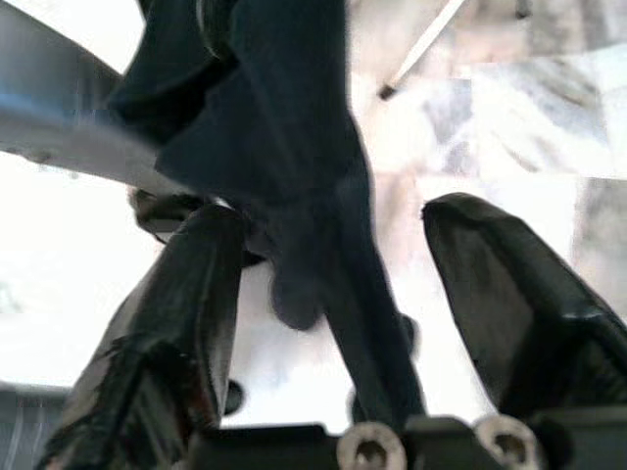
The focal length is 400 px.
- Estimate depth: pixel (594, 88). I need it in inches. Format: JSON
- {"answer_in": 35.7}
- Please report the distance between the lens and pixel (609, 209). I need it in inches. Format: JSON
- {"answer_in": 32.4}
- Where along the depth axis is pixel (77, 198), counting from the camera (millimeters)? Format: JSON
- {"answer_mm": 819}
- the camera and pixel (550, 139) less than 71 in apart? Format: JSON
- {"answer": true}
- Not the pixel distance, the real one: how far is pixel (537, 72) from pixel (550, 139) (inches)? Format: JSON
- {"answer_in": 6.8}
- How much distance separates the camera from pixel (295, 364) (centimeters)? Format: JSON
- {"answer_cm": 71.4}
